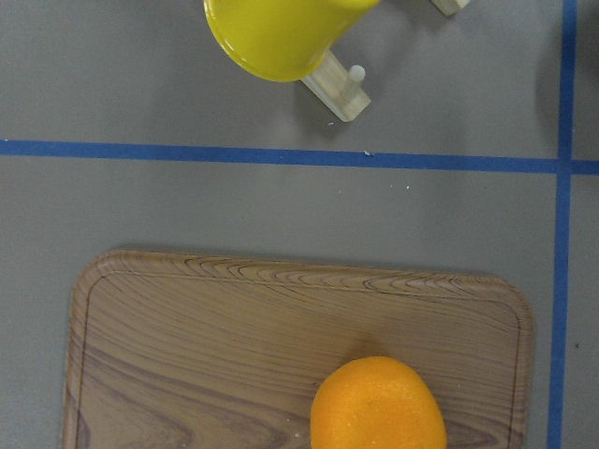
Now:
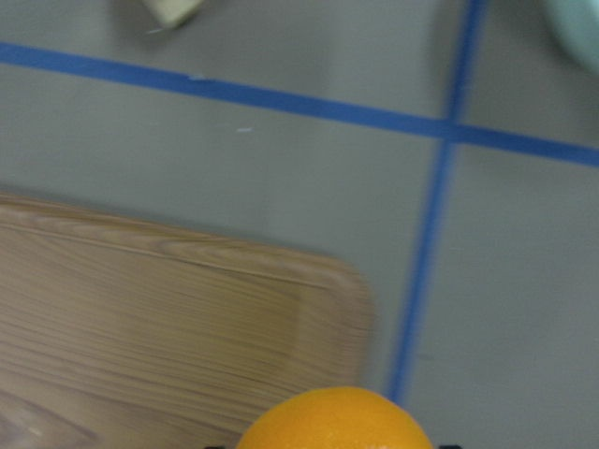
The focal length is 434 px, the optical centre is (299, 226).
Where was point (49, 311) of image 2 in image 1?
[292, 345]
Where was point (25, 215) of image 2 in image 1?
[266, 275]
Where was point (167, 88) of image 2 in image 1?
[347, 165]
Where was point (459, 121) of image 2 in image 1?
[571, 158]
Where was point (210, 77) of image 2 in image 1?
[378, 151]
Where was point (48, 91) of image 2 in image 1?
[261, 179]
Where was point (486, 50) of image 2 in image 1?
[582, 99]
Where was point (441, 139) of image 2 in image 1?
[561, 174]
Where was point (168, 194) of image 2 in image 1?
[359, 244]
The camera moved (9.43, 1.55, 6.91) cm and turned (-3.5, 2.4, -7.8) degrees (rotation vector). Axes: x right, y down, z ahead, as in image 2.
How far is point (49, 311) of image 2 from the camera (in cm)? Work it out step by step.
Match in image 1: (292, 345)
Lens distortion: small
Corrected for the turn = (292, 345) rotated by (3.5, -2.4, 7.8) degrees = (260, 314)
Shift in x = 260 − 49 = 211 px
Pixels from centre = 260 − 299 = -39 px
Depth = (focal length × move right − pixels from centre × move ahead) ÷ shift = (434 × 9.43 − (-39) × 6.91) ÷ 211 = (4092.62 − (-269.49)) ÷ 211 = 4362.11 ÷ 211 = 20.7 cm
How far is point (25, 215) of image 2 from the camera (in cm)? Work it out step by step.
Match in image 1: (266, 275)
Lens distortion: small
Corrected for the turn = (266, 275) rotated by (3.5, -2.4, 7.8) degrees = (243, 242)
Shift in x = 243 − 25 = 218 px
Pixels from centre = 243 − 299 = -56 px
Depth = (focal length × move right − pixels from centre × move ahead) ÷ shift = (434 × 9.43 − (-56) × 6.91) ÷ 218 = (4092.62 − (-386.96)) ÷ 218 = 4479.58 ÷ 218 = 20.5 cm
